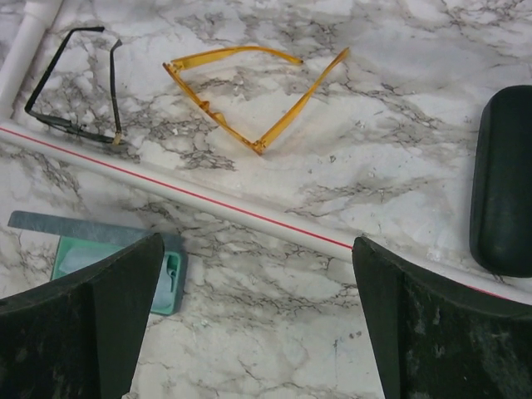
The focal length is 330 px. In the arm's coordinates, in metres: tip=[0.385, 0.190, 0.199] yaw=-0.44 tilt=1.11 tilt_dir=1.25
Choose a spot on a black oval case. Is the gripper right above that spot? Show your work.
Black oval case: pixel (503, 178)
Spot straight below the gripper: (308, 261)
Offset right in the picture: about 0.166 m
Offset up in the picture: about 0.060 m
Picture right, in the arm's axes = (cos(yaw), sin(yaw)) = (cos(-0.44), sin(-0.44)) = (0.905, -0.426)
Picture up, in the arm's axes = (-sin(yaw), cos(yaw)) = (0.426, 0.905)
Move = offset right * picture right + offset up * picture up = 0.166 * (0.905, -0.426) + 0.060 * (0.426, 0.905) = (0.176, -0.016) m
Goal = tip + move = (0.385, 0.190) + (0.176, -0.016) = (0.561, 0.174) m
Distance to move = sqrt(0.176^2 + (-0.016)^2) = 0.177 m
Lined up (within 0.02 m)? 0.177 >= 0.02, so no
